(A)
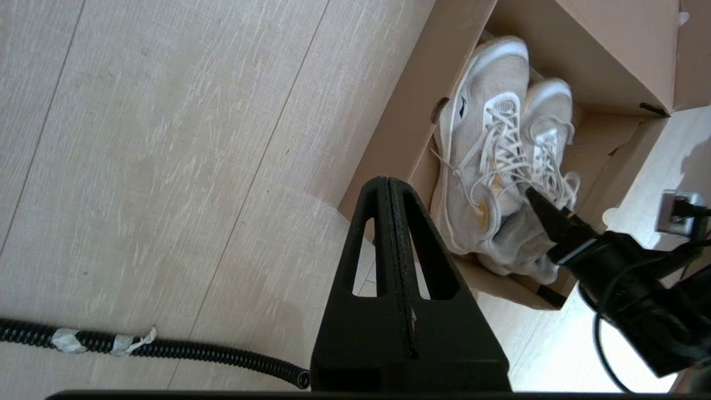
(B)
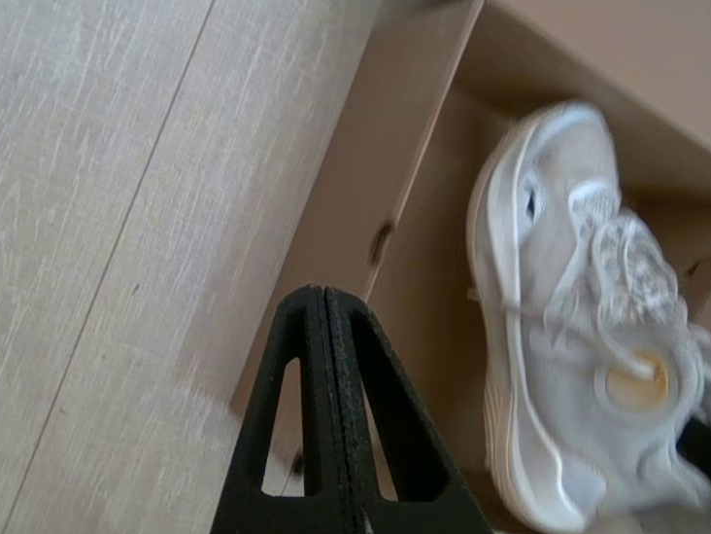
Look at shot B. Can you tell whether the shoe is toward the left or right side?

Right.

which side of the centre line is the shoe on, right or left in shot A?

Right.

